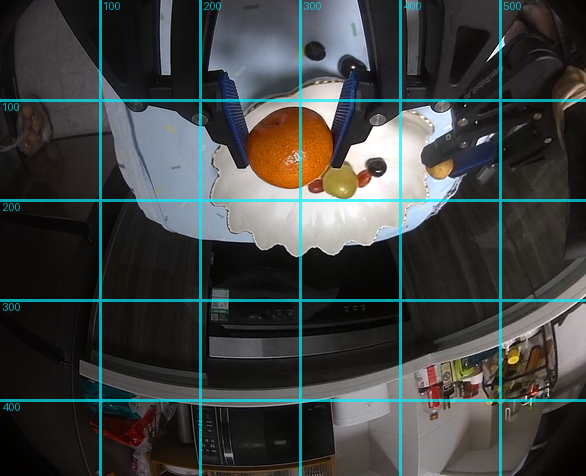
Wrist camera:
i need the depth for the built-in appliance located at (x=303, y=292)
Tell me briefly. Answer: Approximately 56.6 cm.
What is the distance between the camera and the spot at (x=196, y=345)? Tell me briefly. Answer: It's about 42.1 cm away.
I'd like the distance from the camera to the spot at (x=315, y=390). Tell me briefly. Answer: It's 39.1 cm away.
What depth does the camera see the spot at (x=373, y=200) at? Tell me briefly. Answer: 33.5 cm, roughly.
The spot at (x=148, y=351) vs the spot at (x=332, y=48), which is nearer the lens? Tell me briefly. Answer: The spot at (x=332, y=48) is nearer the lens.
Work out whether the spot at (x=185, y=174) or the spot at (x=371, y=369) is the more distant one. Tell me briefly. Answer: The spot at (x=371, y=369), it's more distant.
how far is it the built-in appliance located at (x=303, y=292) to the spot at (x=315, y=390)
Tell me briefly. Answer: It comes to 25.6 cm.
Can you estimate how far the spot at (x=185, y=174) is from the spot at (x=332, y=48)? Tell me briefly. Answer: Close to 24.4 cm.
